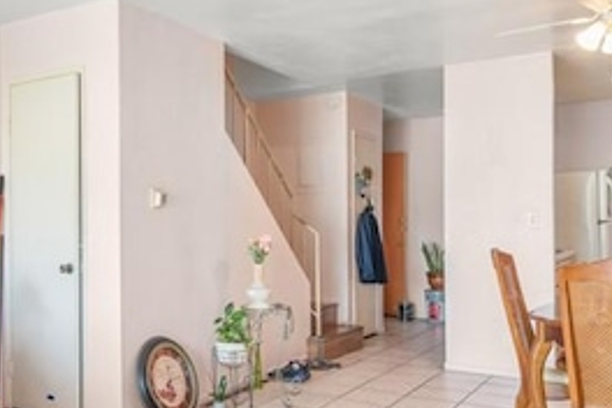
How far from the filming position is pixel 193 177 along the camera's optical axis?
4493 millimetres

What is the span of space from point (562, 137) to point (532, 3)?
401 centimetres

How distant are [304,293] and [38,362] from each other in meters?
2.56

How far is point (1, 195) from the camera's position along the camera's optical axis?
411 centimetres

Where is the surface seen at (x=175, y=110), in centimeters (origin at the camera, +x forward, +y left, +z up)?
(433, 87, 61)

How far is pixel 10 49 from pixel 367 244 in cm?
417

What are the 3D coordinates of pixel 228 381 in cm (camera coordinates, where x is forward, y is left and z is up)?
(473, 57, -125)

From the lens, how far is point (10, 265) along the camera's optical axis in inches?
161

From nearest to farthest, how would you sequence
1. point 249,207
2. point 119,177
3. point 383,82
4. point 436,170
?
point 119,177
point 249,207
point 383,82
point 436,170

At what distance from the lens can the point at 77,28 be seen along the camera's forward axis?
3.93 meters

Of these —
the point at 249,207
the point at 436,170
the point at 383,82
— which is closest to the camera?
the point at 249,207

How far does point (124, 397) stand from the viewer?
3793mm

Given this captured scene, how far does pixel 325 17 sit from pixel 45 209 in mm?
2163

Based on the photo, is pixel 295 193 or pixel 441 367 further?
pixel 295 193

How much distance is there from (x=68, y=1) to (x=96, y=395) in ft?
7.69

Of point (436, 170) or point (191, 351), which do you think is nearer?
point (191, 351)

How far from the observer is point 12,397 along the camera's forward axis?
13.5ft

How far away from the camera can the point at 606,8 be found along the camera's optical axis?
411 cm

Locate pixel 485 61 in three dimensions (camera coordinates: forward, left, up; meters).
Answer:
(5.73, -1.39, 1.14)

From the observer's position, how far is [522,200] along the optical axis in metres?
5.61

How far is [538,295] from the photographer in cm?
559

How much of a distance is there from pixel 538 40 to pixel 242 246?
258cm

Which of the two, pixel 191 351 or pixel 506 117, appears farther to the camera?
pixel 506 117
